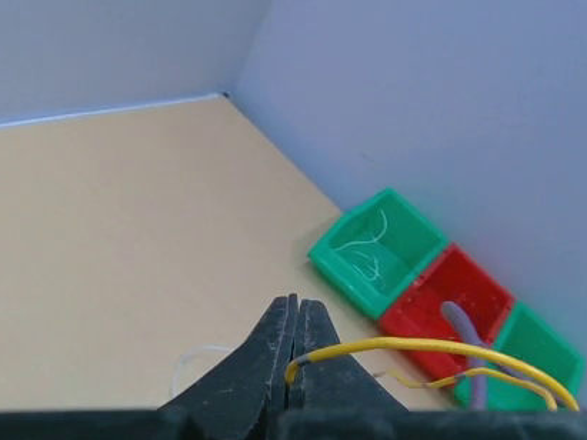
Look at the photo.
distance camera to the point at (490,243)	771 mm
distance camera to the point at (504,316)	714 mm
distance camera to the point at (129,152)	731 mm
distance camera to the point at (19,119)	678 mm
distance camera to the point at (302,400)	79 mm
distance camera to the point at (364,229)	795 mm
